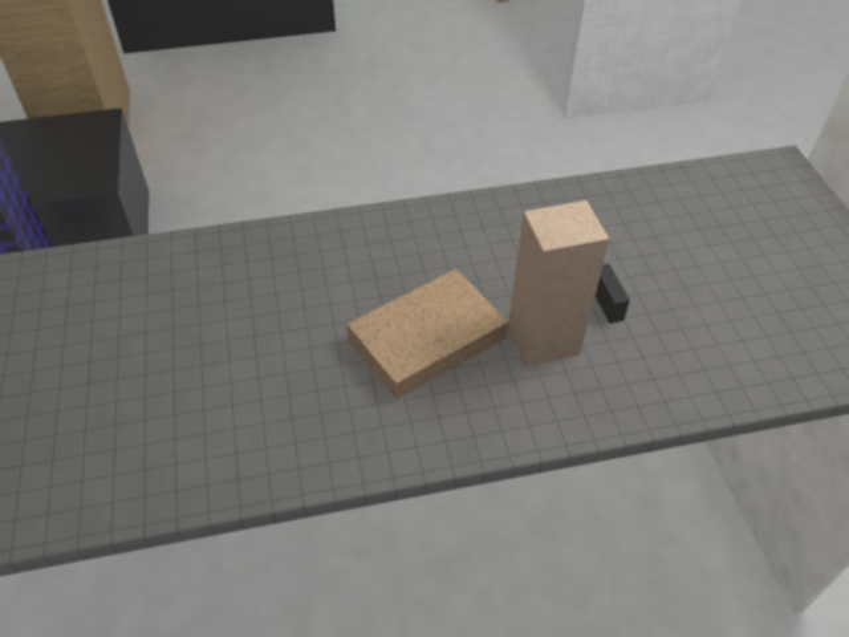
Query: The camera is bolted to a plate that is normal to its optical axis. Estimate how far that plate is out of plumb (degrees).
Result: Approx. 50 deg
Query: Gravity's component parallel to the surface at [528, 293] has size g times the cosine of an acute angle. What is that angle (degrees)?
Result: Approx. 0 deg
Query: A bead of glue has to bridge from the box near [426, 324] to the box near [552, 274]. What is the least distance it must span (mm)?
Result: Approx. 8 mm
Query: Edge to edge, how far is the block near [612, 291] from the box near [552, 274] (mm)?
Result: Approx. 62 mm
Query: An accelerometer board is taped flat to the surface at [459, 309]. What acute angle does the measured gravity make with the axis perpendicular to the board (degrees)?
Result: Approx. 0 deg
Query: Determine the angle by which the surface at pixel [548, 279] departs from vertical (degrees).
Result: Approx. 0 deg
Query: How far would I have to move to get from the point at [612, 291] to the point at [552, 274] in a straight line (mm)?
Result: Approx. 200 mm
